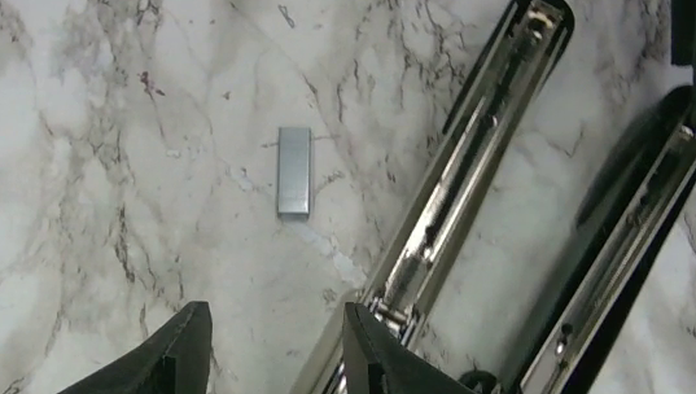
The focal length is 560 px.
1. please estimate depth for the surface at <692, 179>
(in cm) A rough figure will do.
around 21 centimetres
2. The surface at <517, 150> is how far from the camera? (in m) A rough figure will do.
around 0.24 metres
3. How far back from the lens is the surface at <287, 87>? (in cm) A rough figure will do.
around 24 centimetres
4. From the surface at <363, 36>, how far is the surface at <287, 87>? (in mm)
around 41 millimetres
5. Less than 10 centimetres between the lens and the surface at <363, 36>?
no
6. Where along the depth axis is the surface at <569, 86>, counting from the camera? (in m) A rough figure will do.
around 0.25 metres
